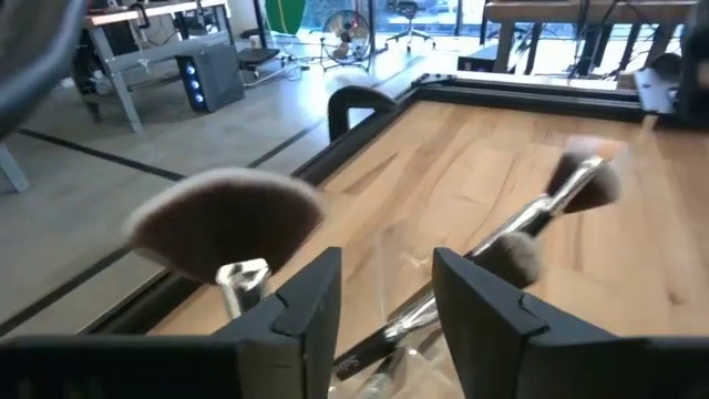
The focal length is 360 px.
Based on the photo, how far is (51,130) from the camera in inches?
120.43

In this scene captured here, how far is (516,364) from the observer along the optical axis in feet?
0.203

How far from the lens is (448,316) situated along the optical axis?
9.3 cm

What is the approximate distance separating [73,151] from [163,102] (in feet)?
3.387

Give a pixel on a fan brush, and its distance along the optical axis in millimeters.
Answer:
(227, 222), 138 millimeters

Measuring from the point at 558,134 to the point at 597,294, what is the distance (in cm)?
27.2

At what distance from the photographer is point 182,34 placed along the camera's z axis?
3.371 metres

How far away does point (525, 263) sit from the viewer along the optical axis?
134 mm

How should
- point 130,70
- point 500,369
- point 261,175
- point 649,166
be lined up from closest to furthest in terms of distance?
point 500,369
point 261,175
point 649,166
point 130,70

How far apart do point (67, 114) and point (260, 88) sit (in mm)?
1845

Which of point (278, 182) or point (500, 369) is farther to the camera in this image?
point (278, 182)

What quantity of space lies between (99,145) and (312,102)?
168.6 centimetres

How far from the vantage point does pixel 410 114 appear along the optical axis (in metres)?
0.539

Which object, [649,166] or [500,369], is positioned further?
[649,166]

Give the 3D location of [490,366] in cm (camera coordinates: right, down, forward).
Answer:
(2.7, 3.2, 7.1)

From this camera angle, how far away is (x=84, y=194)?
2.075m

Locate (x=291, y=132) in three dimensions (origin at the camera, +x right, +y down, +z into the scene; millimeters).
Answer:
(-474, -514, 2615)

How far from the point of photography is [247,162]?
226.8 centimetres
